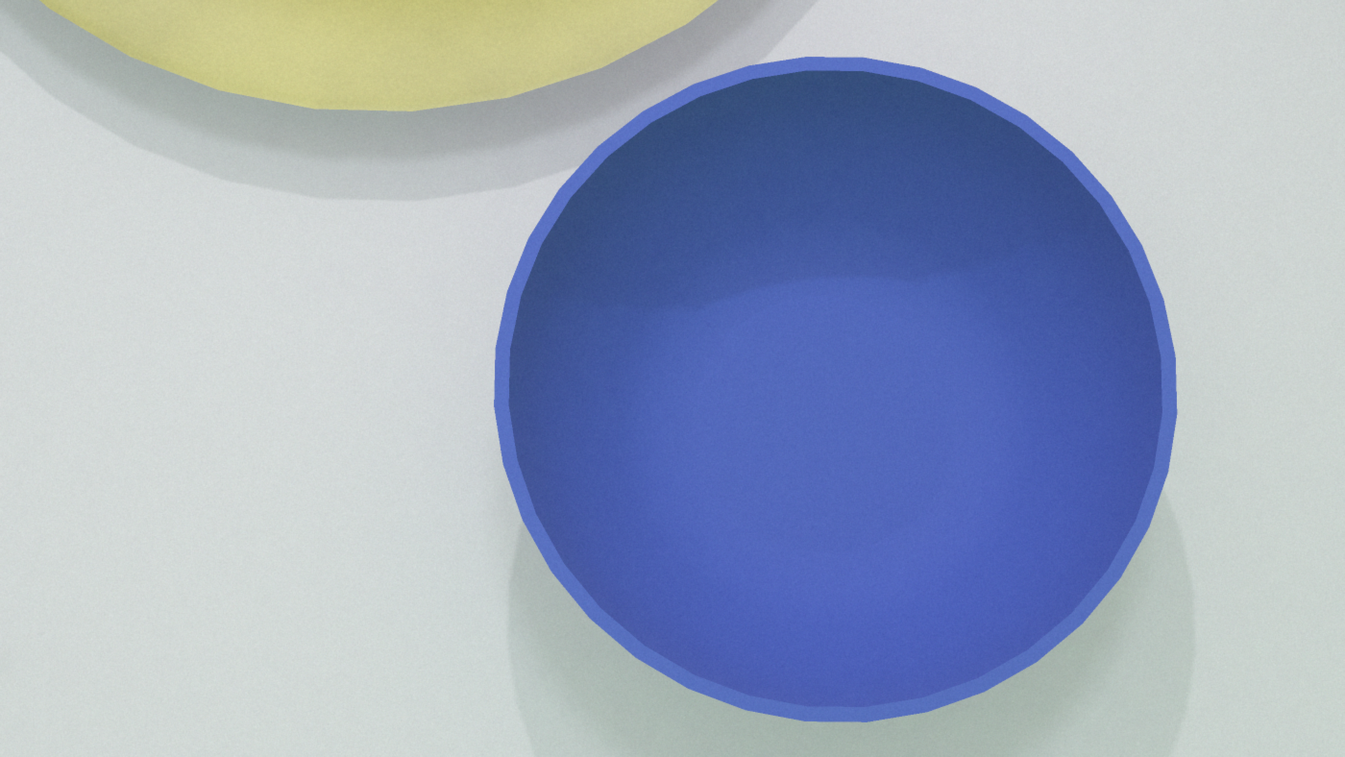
Tell me how far it is between the surface at (713,600) and the bowl located at (835,389).
Roughly 55 mm.

How far apart are the surface at (934,440) and the surface at (507,174) in real space, point to point?
110 mm or so.

Depth reading at the bowl located at (835,389)?
It's roughly 653 mm from the lens.

What's the depth to the surface at (507,174)?
I'd estimate 668 mm.

How far away does the surface at (1098,283) sit from the point where this was shot?
Somewhere near 631 mm.

Measure how far the surface at (1098,283) and the surface at (967,99) are from each other.
roughly 47 mm

